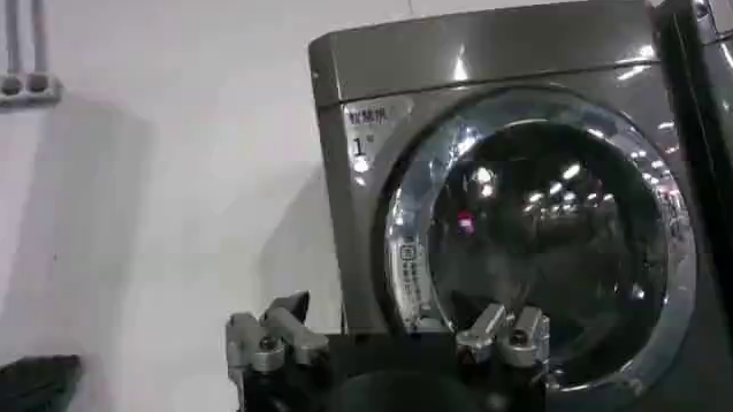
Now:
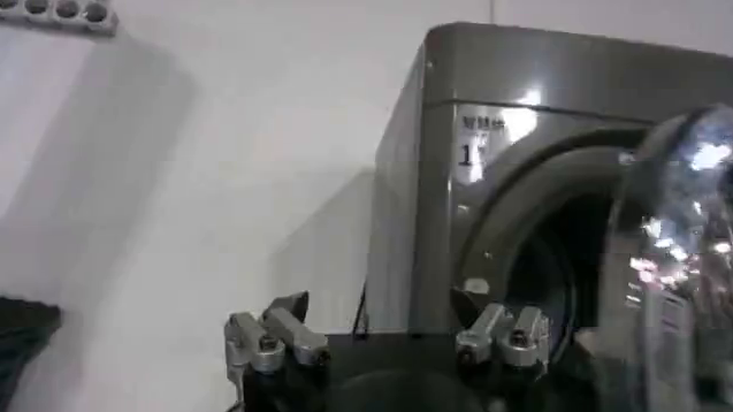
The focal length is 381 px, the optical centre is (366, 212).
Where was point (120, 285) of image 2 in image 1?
[125, 322]
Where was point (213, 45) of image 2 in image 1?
[152, 85]
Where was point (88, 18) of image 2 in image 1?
[32, 90]
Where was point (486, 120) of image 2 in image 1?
[369, 112]
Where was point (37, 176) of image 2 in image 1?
[26, 244]
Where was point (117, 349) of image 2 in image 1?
[137, 377]
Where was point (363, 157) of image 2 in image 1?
[309, 155]
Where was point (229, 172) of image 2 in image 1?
[196, 198]
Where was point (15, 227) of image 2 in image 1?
[19, 294]
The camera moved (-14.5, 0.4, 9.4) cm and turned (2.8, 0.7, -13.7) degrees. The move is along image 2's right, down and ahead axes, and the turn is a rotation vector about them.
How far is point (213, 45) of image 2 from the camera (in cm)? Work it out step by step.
Same point in image 1: (152, 85)
Lens distortion: small
Corrected for the turn = (152, 85) rotated by (-2.8, -0.7, 13.7) degrees = (183, 58)
Disparity in x = 183 - 213 = -30 px
Pixels from centre = 183 - 366 = -183 px
Depth = (focal length * move right - pixels from centre * move ahead) / disparity = (381 * (-14.5) - (-183) * 9.4) / (-30) = (-5524.5 - (-1720.2)) / (-30) = -3804.3 / (-30) = 126.8 cm
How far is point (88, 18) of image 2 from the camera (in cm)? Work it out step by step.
Same point in image 1: (32, 90)
Lens distortion: small
Corrected for the turn = (32, 90) rotated by (-2.8, -0.7, 13.7) degrees = (66, 34)
Disparity in x = 66 - 88 = -22 px
Pixels from centre = 66 - 366 = -300 px
Depth = (focal length * move right - pixels from centre * move ahead) / disparity = (381 * (-14.5) - (-300) * 9.4) / (-22) = (-5524.5 - (-2820)) / (-22) = -2704.5 / (-22) = 122.9 cm
